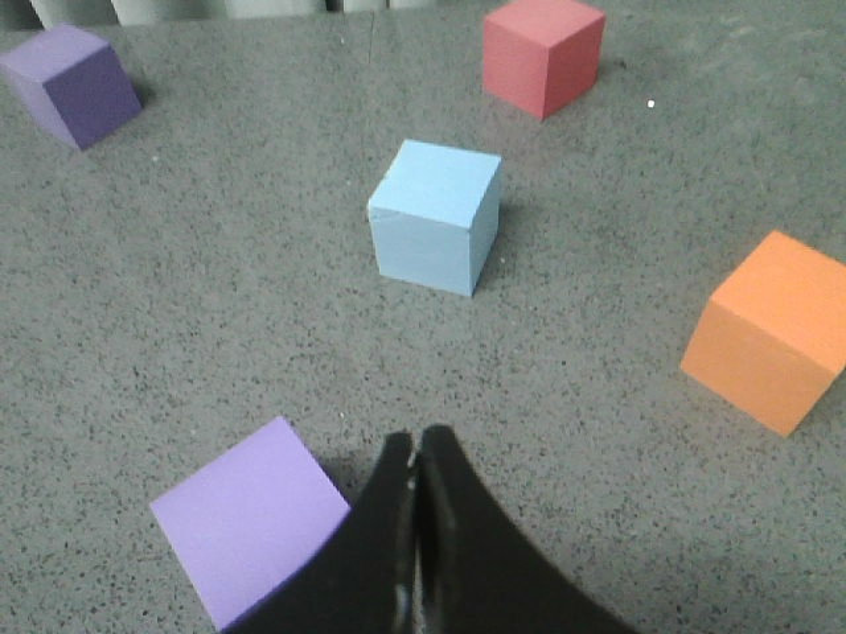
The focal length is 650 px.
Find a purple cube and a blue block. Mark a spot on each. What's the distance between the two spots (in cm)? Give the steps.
Purple cube: pixel (66, 73), depth ≈ 46.0 cm
Blue block: pixel (432, 210), depth ≈ 35.1 cm
Gap across the image ≈ 27.7 cm
Depth gap = 46.0 - 35.1 = 10.9 cm
Distance = √(gap across the image² + depth gap²) = √(27.7² + 10.9²) = 29.8 cm
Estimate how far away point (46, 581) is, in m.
0.30
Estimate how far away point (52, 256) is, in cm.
42.6
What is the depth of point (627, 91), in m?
0.50
